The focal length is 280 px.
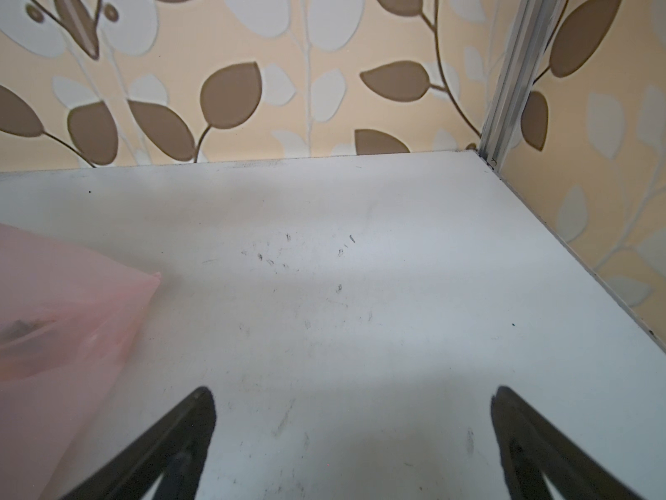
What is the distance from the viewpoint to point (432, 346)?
217 millimetres

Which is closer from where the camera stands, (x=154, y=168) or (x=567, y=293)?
(x=567, y=293)

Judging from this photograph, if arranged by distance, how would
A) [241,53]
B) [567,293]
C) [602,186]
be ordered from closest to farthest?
[567,293] → [602,186] → [241,53]

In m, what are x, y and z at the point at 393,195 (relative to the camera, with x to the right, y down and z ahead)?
(0.083, -0.069, 0.370)

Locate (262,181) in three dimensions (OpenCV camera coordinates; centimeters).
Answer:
(-10.0, -9.2, 40.7)

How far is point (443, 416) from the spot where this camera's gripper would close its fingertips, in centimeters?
12.2

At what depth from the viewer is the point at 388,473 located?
16.2 cm

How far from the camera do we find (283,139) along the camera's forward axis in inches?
18.39

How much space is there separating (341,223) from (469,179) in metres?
0.202

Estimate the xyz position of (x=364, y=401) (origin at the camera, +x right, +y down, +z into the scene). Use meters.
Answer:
(0.022, 0.096, 0.191)

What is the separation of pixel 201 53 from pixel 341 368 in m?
0.427

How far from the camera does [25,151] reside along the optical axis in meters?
0.469

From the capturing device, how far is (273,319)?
0.241m

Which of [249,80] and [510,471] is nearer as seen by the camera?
[510,471]

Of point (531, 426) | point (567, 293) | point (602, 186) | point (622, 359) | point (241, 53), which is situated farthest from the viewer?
point (241, 53)

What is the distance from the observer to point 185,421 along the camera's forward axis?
3.31 inches

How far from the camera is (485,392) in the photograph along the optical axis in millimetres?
191

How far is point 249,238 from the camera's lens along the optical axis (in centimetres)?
31.8

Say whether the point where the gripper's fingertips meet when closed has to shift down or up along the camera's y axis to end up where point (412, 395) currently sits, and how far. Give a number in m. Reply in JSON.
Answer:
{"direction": "down", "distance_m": 0.045}

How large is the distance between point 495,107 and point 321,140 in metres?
0.289

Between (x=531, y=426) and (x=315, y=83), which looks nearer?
(x=531, y=426)

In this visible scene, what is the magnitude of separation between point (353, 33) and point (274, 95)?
0.140m

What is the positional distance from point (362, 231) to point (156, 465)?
0.883 ft

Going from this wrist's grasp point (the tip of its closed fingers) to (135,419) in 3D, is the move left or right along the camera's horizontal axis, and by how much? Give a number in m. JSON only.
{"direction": "left", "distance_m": 0.132}

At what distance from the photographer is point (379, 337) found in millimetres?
224

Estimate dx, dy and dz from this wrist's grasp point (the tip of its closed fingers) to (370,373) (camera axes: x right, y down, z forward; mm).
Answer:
(23, 35, 109)

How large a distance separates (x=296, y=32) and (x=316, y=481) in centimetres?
45.9
